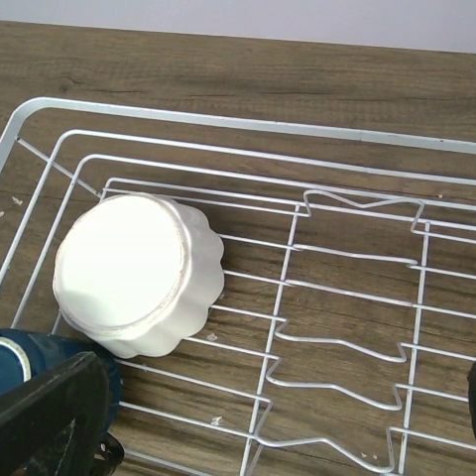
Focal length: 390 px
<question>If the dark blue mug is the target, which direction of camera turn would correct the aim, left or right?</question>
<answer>left</answer>
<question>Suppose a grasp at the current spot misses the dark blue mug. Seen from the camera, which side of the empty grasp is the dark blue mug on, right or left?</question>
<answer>left</answer>
